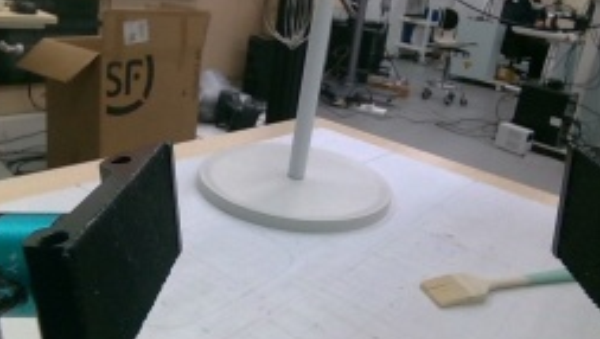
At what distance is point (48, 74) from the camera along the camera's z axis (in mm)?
1689

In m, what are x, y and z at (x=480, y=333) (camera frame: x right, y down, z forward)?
(0.127, 0.115, 0.362)

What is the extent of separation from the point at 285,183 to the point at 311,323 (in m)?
0.21

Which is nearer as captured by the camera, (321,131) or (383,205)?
(383,205)

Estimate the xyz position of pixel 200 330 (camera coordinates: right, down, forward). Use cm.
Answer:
(-6.3, 10.2, 33.2)

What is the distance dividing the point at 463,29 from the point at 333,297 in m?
4.93

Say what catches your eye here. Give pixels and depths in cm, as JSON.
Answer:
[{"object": "brush", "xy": [480, 285], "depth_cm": 41.4}]

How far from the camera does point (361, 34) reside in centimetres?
389.3

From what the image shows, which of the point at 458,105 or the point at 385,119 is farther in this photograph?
the point at 458,105

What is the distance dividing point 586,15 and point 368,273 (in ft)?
12.53

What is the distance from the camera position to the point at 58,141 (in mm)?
1906

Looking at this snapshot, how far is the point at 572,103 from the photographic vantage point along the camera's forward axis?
2999mm

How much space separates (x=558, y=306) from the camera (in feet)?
1.33

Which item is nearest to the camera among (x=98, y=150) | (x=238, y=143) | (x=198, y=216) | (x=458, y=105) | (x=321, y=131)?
(x=198, y=216)

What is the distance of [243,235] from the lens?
45.2 centimetres

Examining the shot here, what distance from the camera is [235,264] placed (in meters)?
0.41

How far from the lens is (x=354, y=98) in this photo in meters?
3.66

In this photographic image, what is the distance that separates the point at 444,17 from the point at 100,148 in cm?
389.1
